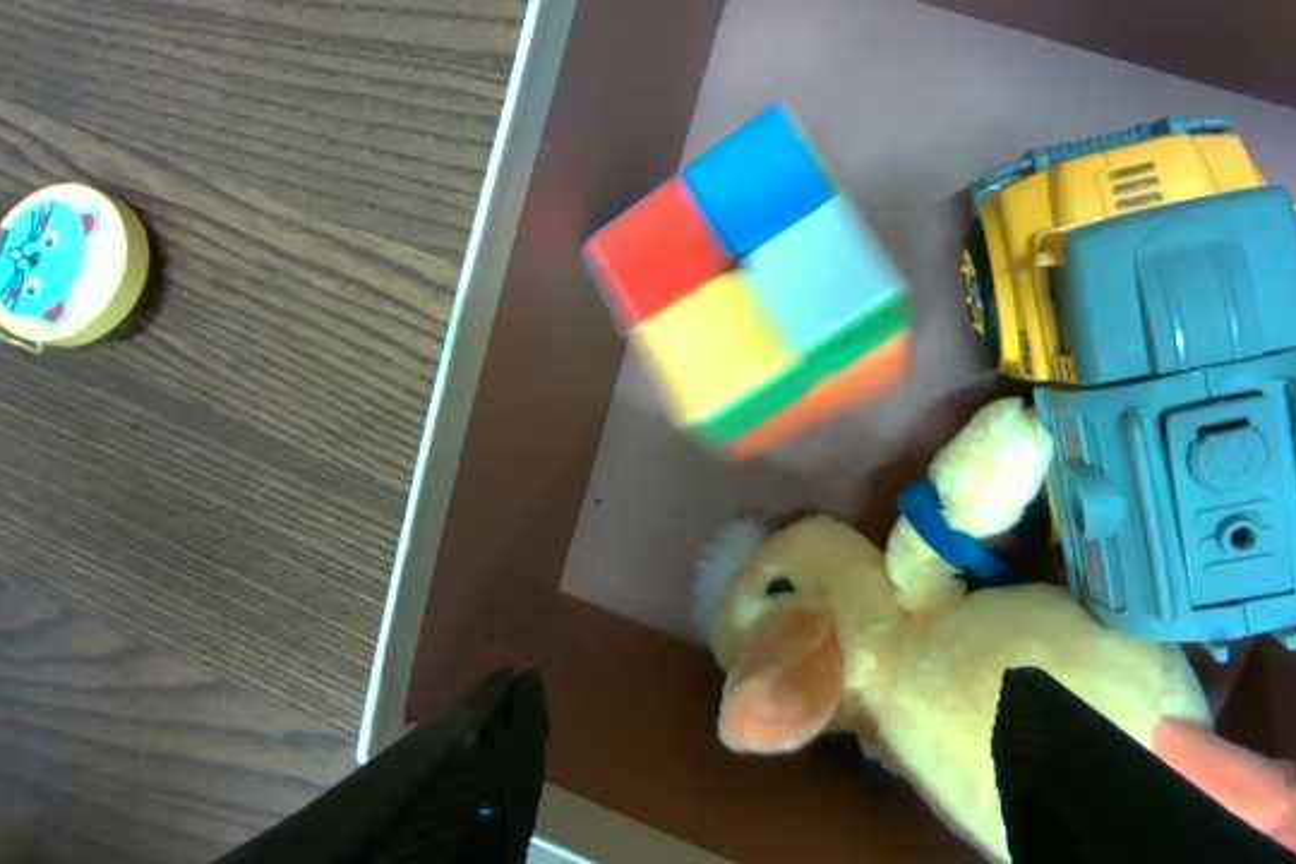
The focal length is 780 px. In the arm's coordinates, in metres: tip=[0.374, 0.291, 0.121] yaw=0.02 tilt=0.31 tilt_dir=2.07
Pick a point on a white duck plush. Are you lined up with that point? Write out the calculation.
White duck plush: pixel (855, 644)
Going straight down, the gripper lands at: (823, 483)
Error right in the image ≈ 0.011 m
Error up in the image ≈ -0.024 m
Image right, in the arm's axes = (cos(yaw), sin(yaw)) = (cos(0.02), sin(0.02)) = (1.000, 0.020)
Image up, in the arm's axes = (-sin(yaw), cos(yaw)) = (-0.020, 1.000)
Move = error right × image right + error up × image up = 0.011 × (1.000, 0.020) + (-0.024) × (-0.020, 1.000) = (0.011, -0.024) m
Goal = tip + move = (0.374, 0.291) + (0.011, -0.024) = (0.385, 0.267) m
Length of the move = √(0.011² + (-0.024)²) = 0.026 m
Lined up (within 0.02 m)? 0.026 ≥ 0.02, so no
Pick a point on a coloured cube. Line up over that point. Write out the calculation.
Coloured cube: pixel (745, 272)
Going straight down, the gripper lands at: (823, 483)
Error right in the image ≈ -0.014 m
Error up in the image ≈ 0.055 m
Image right, in the arm's axes = (cos(yaw), sin(yaw)) = (cos(0.02), sin(0.02)) = (1.000, 0.020)
Image up, in the arm's axes = (-sin(yaw), cos(yaw)) = (-0.020, 1.000)
Move = error right × image right + error up × image up = -0.014 × (1.000, 0.020) + 0.055 × (-0.020, 1.000) = (-0.015, 0.055) m
Goal = tip + move = (0.374, 0.291) + (-0.015, 0.055) = (0.359, 0.346) m
Length of the move = √((-0.015)² + 0.055²) = 0.057 m
Already lined up (within 0.02 m)? 0.057 ≥ 0.02, so no
